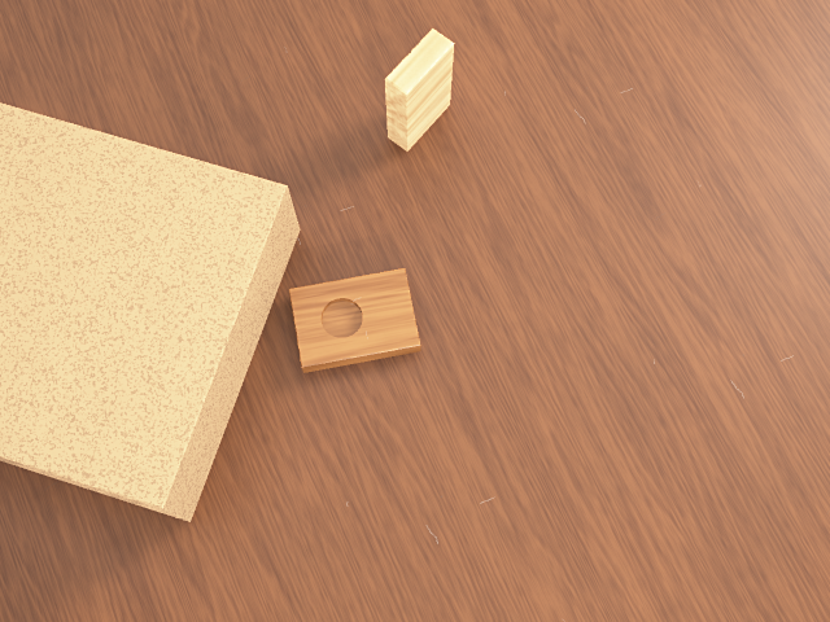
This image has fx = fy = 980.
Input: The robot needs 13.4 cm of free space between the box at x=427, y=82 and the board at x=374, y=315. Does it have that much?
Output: No
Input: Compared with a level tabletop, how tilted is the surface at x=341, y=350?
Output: 0 deg
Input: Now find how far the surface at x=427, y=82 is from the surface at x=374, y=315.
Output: 12.5 cm
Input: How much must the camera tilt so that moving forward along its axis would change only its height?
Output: 18 deg
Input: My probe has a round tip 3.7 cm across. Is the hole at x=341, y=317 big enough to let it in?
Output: No
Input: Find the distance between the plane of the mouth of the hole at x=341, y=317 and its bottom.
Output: 0.5 cm
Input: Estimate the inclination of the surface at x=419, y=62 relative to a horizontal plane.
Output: 0 deg
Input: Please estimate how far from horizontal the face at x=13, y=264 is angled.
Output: 0 deg
